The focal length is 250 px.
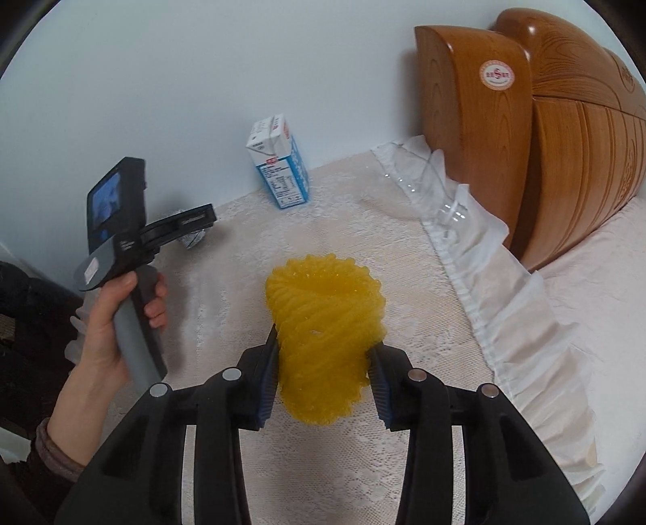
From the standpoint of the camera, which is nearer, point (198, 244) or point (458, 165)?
point (458, 165)

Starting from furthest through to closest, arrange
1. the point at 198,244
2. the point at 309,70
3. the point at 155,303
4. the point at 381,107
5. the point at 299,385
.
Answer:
the point at 198,244 > the point at 381,107 > the point at 309,70 > the point at 155,303 > the point at 299,385

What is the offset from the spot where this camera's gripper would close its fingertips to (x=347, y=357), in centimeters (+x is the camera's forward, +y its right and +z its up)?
(-3.9, 0.9, 0.2)

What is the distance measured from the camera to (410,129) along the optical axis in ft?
1.033

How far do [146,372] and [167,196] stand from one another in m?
0.268

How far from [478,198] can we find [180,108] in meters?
0.392

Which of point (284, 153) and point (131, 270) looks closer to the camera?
point (131, 270)

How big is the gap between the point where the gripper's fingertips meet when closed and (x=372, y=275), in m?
0.120

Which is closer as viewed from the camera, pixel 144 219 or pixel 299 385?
pixel 299 385

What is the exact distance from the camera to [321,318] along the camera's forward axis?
0.309 ft

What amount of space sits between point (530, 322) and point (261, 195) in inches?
14.23

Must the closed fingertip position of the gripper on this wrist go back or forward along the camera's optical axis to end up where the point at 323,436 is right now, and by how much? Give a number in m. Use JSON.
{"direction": "forward", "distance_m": 0.039}

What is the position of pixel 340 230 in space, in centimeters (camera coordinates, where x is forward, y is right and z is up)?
(27.5, 2.0, 4.0)

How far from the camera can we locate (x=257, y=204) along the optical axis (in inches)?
13.23

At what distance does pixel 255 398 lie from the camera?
69mm

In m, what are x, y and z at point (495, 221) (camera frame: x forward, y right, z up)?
(0.219, 0.188, 0.049)

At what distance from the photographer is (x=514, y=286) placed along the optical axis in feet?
0.594

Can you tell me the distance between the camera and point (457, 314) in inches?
7.58

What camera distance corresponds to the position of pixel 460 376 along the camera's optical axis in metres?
0.164

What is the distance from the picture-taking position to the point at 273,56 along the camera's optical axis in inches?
7.96

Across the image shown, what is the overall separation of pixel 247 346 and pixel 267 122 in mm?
244

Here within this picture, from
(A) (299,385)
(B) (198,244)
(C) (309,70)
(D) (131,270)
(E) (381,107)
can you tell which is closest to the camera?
(A) (299,385)

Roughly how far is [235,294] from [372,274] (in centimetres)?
14.9

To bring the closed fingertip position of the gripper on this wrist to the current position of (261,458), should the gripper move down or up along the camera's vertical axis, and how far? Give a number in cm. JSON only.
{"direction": "down", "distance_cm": 13.2}

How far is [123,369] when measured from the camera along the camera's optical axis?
155 mm

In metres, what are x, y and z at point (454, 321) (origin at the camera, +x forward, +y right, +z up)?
(0.190, 0.115, -0.048)

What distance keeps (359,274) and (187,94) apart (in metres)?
0.286
